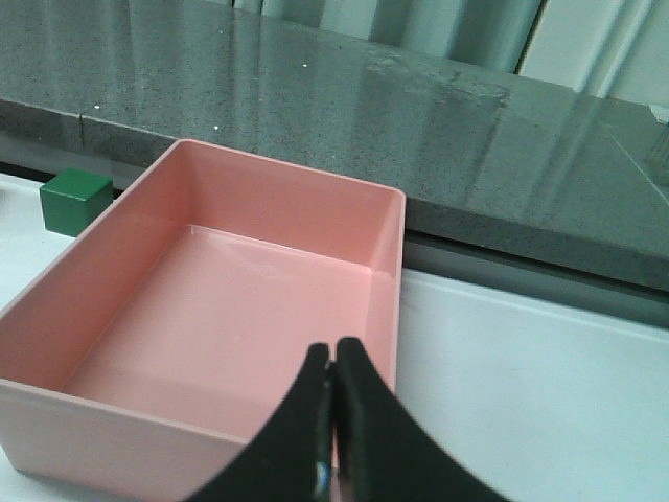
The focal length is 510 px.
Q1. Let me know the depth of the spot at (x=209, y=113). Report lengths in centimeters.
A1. 60.2

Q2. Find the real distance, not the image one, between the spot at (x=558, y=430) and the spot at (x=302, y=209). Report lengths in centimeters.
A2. 31.1

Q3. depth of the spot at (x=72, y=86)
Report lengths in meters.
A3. 0.591

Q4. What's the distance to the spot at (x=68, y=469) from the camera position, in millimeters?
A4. 312

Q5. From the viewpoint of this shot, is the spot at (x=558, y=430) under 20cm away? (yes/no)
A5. No

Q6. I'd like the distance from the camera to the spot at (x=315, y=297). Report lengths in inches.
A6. 20.0

